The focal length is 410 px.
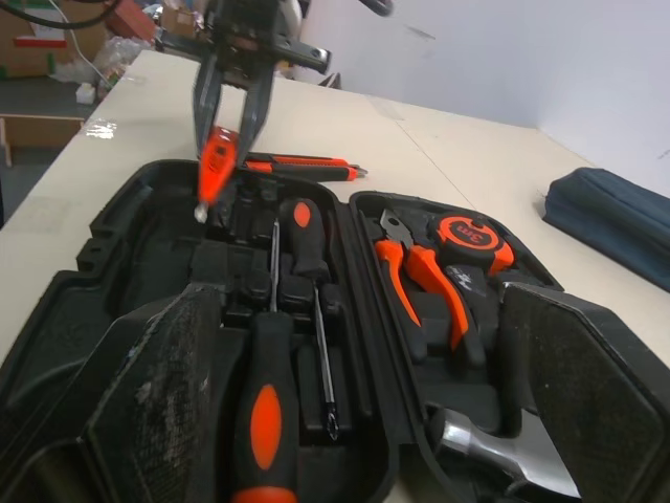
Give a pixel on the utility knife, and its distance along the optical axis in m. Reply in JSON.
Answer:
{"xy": [298, 162], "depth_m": 0.392}

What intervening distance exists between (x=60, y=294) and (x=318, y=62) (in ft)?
0.629

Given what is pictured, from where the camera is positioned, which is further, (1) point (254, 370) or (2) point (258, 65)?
(2) point (258, 65)

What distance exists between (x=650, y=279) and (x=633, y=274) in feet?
0.048

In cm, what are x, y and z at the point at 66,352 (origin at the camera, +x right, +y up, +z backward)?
(-10.5, -3.9, -15.9)

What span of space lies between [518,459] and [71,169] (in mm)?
334

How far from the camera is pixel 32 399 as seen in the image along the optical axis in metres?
0.142

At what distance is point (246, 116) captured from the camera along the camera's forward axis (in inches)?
9.73

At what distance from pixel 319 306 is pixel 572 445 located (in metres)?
0.157

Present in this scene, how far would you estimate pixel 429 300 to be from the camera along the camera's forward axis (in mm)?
243

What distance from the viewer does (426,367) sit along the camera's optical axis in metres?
0.212

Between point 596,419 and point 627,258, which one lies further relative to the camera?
point 627,258

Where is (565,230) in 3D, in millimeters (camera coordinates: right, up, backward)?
(255, 26, -449)

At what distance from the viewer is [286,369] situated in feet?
0.577

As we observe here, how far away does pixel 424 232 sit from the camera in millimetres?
315

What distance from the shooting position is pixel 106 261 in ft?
0.641

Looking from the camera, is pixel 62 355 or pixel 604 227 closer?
pixel 62 355

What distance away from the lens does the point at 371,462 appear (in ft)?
0.520
